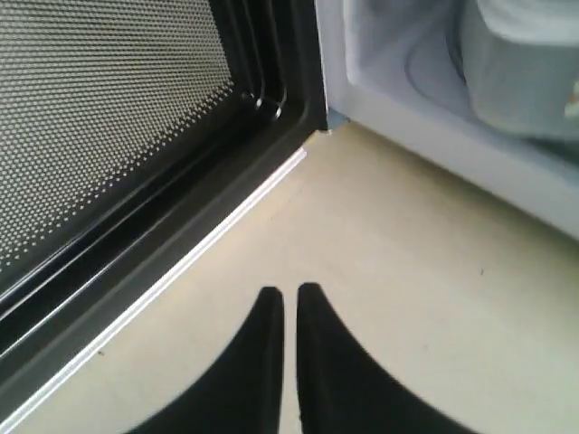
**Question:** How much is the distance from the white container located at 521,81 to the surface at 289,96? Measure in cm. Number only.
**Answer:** 13.8

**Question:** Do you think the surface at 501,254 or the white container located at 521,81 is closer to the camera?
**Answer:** white container located at 521,81

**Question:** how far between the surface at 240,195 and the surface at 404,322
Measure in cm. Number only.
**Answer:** 12.4

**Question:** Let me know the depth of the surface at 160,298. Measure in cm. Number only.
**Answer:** 26.8

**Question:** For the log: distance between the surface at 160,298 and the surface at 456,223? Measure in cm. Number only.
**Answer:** 18.5

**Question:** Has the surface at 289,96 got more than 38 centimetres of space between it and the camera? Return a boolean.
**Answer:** false

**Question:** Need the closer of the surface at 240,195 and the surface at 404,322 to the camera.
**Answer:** surface at 404,322

